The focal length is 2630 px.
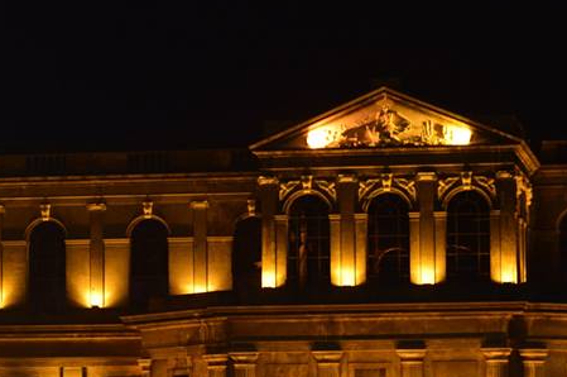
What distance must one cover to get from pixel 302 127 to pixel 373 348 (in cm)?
673

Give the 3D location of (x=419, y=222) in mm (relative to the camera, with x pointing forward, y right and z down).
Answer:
(73370, 3786, 931)

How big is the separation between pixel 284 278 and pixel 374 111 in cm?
528

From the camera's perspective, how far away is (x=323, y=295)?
71.6 meters

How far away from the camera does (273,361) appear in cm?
7116

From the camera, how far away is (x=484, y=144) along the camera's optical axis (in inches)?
2878

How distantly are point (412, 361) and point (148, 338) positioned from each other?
7875 mm

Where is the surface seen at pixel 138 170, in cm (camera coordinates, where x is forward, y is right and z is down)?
(7829, -432, -55)

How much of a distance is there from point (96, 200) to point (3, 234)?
305 cm

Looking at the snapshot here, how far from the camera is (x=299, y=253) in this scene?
7405 cm

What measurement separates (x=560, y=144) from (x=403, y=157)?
6.32 m

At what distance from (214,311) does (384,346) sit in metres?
4.69

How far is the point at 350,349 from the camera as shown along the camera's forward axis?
234ft

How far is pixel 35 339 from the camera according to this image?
7685 cm

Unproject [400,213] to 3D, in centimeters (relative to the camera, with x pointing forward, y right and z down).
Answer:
(7404, 329, 69)

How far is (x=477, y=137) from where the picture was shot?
73.2 m

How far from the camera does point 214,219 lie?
7772 centimetres

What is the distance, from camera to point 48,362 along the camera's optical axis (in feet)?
252
